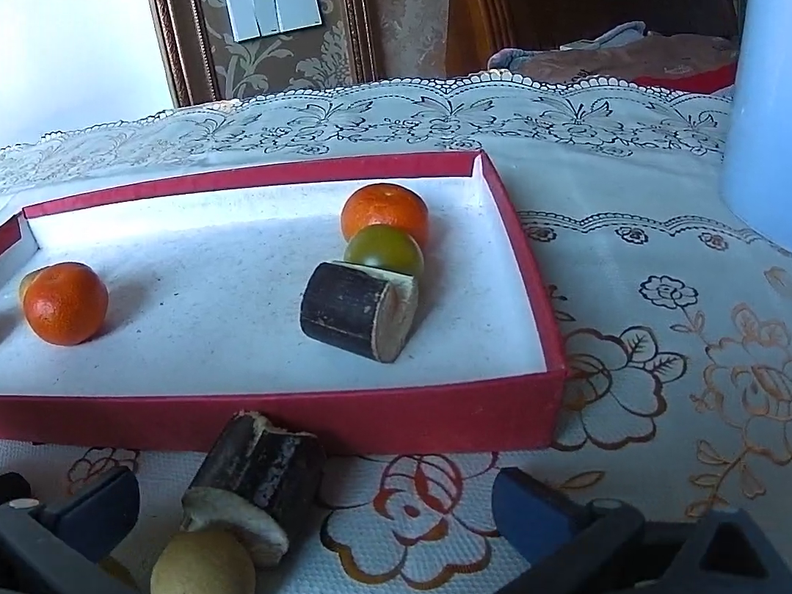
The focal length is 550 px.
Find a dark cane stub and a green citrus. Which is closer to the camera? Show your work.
Dark cane stub: pixel (359, 312), depth ≈ 19.2 cm
Green citrus: pixel (382, 252), depth ≈ 22.4 cm
Depths: 19.2 < 22.4
Closer to the camera: dark cane stub
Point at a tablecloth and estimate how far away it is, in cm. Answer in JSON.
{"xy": [700, 388], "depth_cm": 16.9}
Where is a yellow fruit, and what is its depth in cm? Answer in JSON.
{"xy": [205, 582], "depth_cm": 12.8}
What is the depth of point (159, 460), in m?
0.190
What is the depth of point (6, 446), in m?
0.205
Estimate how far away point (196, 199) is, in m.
0.329
